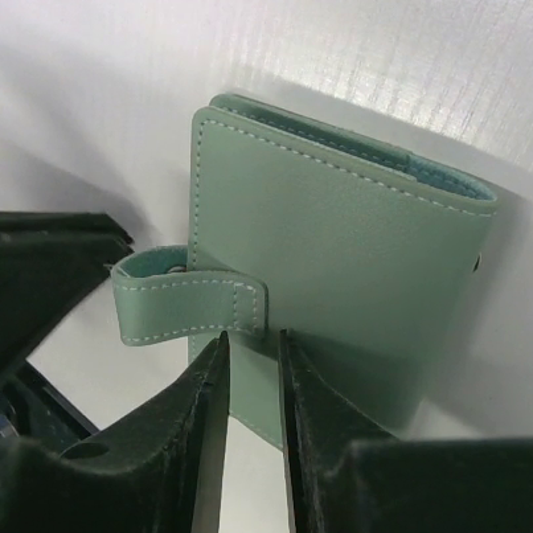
<question>Which side of the strap at (162, 304), right or left, should a spoon go if it must sit between the strap at (162, 304) and the green wallet at (335, 237) in the picture?</question>
<answer>Right.</answer>
<question>After an up-down flip of the picture, where would the green wallet at (335, 237) sit relative to the strap at (162, 304): right or left?</question>
<answer>Right.</answer>
